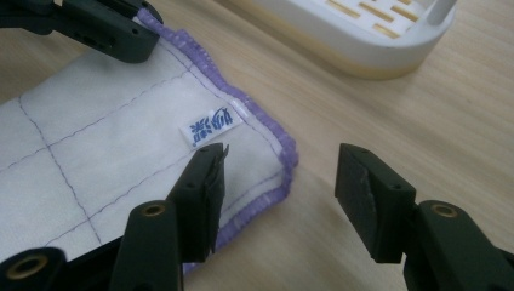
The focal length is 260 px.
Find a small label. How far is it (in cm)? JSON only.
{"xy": [222, 119], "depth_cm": 12.4}
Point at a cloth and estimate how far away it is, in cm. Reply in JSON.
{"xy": [104, 131], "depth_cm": 13.2}
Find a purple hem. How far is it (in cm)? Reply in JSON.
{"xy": [178, 38], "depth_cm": 14.0}
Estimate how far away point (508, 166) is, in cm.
12.3
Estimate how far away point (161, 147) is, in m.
0.123
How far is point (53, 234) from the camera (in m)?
0.122
